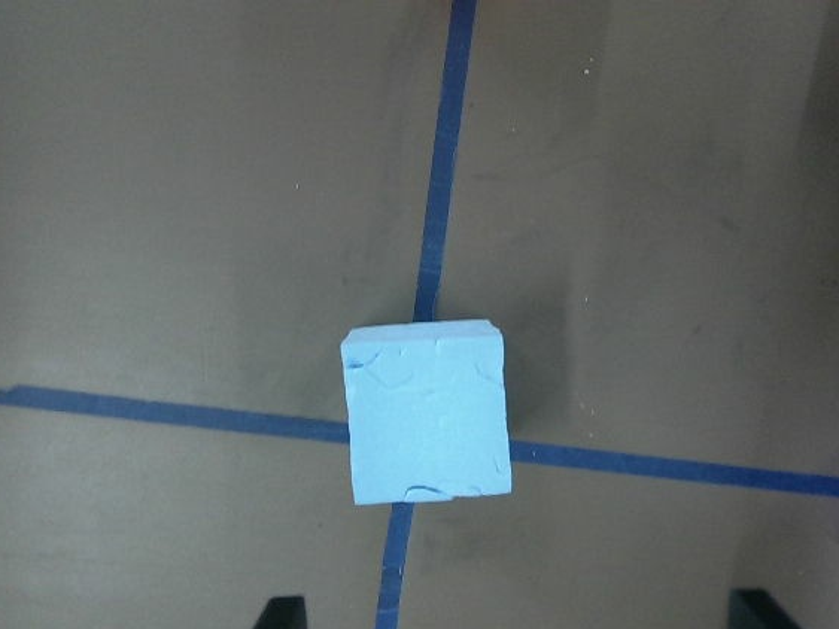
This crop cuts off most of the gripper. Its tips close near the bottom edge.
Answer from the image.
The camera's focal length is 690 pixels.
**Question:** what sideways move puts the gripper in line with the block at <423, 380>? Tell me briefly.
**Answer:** I'd say 0.026 metres left.

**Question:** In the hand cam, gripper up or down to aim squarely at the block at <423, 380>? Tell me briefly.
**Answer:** The answer is up.

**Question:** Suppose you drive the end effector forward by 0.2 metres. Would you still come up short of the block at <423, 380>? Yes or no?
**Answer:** No.

